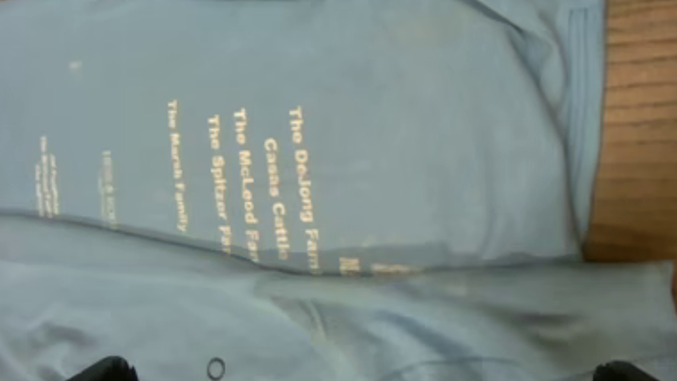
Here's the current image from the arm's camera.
Give the depth of the spot at pixel (392, 195) relative to the camera. Answer in a sentence. Along the camera's viewing axis, the spot at pixel (392, 195) is 12.9 in out.
Depth estimate for the spot at pixel (245, 54), please. Answer in a sentence. The distance between the lens and the spot at pixel (245, 54) is 14.4 in.
What's the camera's distance to the spot at pixel (2, 131)? Answer in a sentence. The depth of the spot at pixel (2, 131) is 18.2 in.
distance from camera to the spot at pixel (570, 340)? Answer in a sentence. The distance from the camera to the spot at pixel (570, 340) comes out to 11.5 in.
Of the spot at pixel (179, 38) and the spot at pixel (368, 47), which is a longer way from the camera? Answer in a sentence. Of the spot at pixel (179, 38) and the spot at pixel (368, 47), the one farther from the camera is the spot at pixel (179, 38).
how far away is the spot at pixel (392, 195) from the spot at pixel (179, 38)
Answer in a sentence. The spot at pixel (179, 38) and the spot at pixel (392, 195) are 7.1 in apart.
Please report the distance between the lens and the spot at pixel (602, 34). Answer in a sentence. In camera coordinates, the spot at pixel (602, 34) has a depth of 10.9 in.
For the log: distance between the spot at pixel (368, 47) and the spot at pixel (602, 34)? Answer in a sentence. As the crow flies, the spot at pixel (368, 47) to the spot at pixel (602, 34) is 4.9 in.
